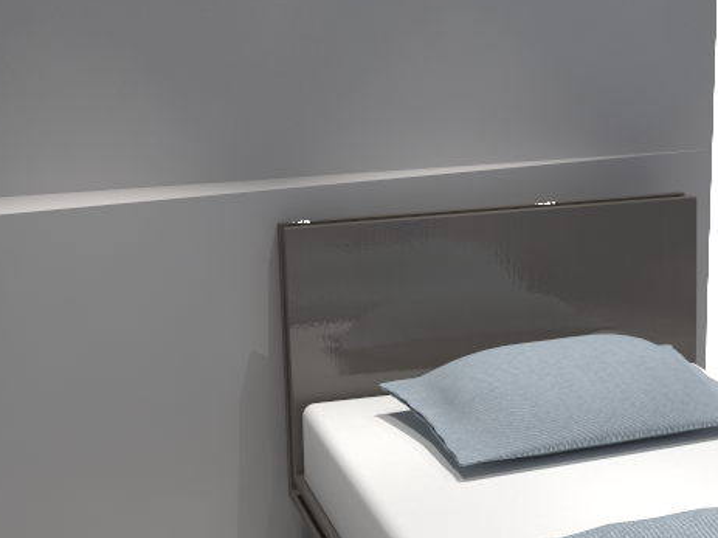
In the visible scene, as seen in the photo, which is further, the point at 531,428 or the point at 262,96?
the point at 262,96

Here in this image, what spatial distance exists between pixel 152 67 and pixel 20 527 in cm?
109

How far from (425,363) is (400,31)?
31.4 inches

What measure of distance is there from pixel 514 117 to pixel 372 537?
1.26 metres

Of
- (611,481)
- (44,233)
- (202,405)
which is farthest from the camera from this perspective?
(202,405)

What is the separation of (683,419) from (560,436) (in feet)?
0.93

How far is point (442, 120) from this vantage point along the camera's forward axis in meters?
3.37

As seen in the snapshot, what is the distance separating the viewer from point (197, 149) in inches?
127

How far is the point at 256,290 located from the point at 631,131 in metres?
1.07

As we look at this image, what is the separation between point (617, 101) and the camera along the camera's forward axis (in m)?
3.49

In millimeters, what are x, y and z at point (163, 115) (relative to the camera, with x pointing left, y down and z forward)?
(455, -358, 3188)

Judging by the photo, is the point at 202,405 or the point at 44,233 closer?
the point at 44,233

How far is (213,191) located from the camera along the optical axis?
315 cm

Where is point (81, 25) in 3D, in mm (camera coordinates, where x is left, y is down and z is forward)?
(628, -551, 3094)

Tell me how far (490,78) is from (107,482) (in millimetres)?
1335

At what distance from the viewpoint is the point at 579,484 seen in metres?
2.66

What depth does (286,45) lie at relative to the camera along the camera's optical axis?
10.6ft

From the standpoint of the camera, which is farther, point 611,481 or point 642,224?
point 642,224

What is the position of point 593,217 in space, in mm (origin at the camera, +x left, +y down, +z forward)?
(-561, -123, 3294)

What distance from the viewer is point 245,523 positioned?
3311 millimetres

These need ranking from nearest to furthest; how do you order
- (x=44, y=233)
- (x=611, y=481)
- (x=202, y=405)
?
(x=611, y=481), (x=44, y=233), (x=202, y=405)

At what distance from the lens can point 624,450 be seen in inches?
111

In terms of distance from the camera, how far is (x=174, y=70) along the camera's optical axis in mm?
3172
